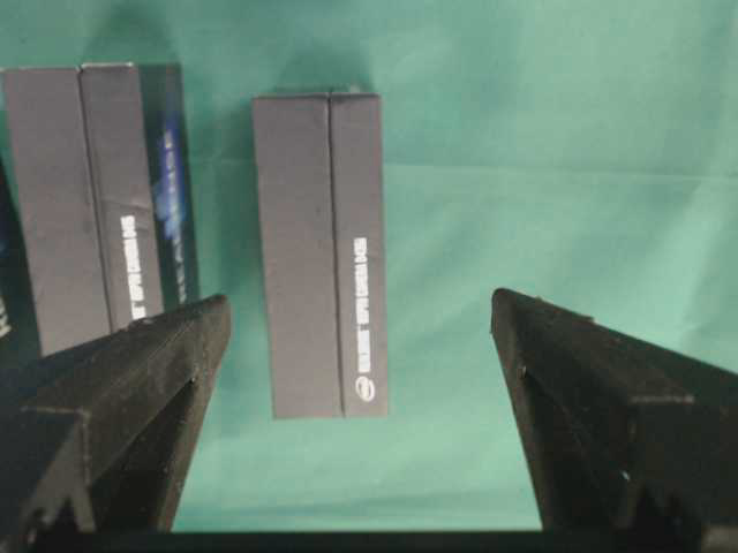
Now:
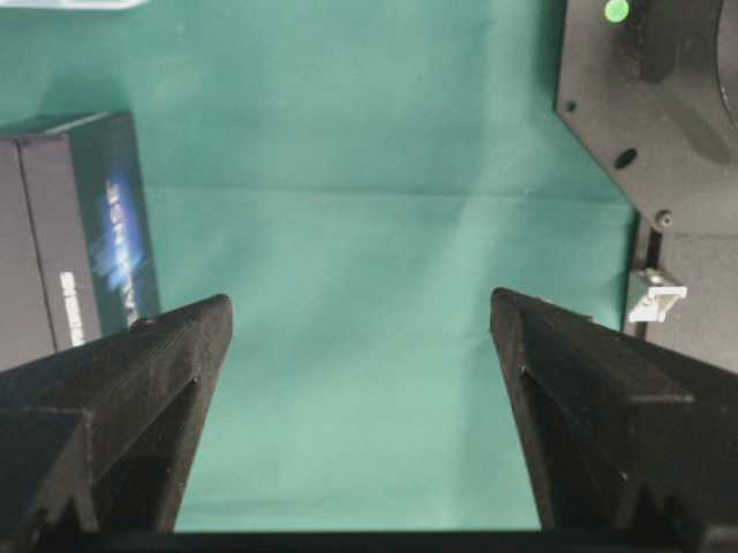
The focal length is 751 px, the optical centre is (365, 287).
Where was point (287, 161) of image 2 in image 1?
[523, 138]
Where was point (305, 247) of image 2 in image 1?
[531, 226]
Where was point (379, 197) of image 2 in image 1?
[611, 176]
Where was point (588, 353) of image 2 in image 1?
on the gripper
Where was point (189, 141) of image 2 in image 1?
[426, 116]
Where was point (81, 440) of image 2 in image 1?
on the gripper
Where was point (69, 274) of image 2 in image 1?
[360, 236]
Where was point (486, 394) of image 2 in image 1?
hidden
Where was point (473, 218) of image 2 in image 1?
[702, 198]
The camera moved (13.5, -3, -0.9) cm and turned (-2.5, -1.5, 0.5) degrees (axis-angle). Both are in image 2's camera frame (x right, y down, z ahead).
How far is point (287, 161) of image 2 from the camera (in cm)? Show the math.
Same point in image 1: (523, 138)
Lens distortion: small
Without the rotation = (523, 138) rotated by (2.5, 1.5, -0.5) degrees = (544, 101)
Parallax in x = 544 - 287 = 257 px
Pixels from centre = 544 - 365 = 179 px
Depth = (focal length × move right - pixels from centre × move ahead) / parallax = (751 × 13.5 - 179 × (-0.9)) / 257 = (10138.5 - (-161.1)) / 257 = 10299.6 / 257 = 40.1 cm
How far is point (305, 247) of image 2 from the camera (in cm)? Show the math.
Same point in image 1: (531, 226)
Lens distortion: small
Without the rotation = (531, 226) rotated by (2.5, 1.5, -0.5) degrees = (552, 191)
Parallax in x = 552 - 305 = 247 px
Pixels from centre = 552 - 365 = 187 px
Depth = (focal length × move right - pixels from centre × move ahead) / parallax = (751 × 13.5 - 187 × (-0.9)) / 247 = (10138.5 - (-168.3)) / 247 = 10306.8 / 247 = 41.7 cm
